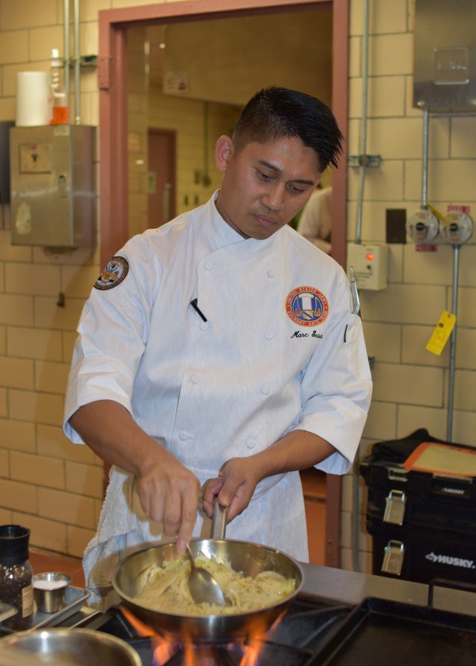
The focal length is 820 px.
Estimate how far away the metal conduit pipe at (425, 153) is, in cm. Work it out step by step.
Opposite edges: (426, 109), (424, 209)
Physical span ≈ 38.7 cm
Apparent span = √((426 - 424)² + (209 - 109)²) = 100 px
Depth = focal length · physical span / apparent span = 820 · 38.7 / 100 = 317.3 cm
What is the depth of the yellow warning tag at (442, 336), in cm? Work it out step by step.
Opposite edges: (451, 313), (431, 353)
Physical span ≈ 17.7 cm
Apparent span = √((451 - 431)² + (353 - 313)²) = 45 px
Depth = focal length · physical span / apparent span = 820 · 17.7 / 45 = 322.5 cm
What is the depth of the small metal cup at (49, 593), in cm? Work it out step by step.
Opposite edges: (51, 572), (51, 614)
Physical span ≈ 7.0 cm
Apparent span = 614 - 572 = 42 px
Depth = focal length · physical span / apparent span = 820 · 7.0 / 42 = 136.7 cm
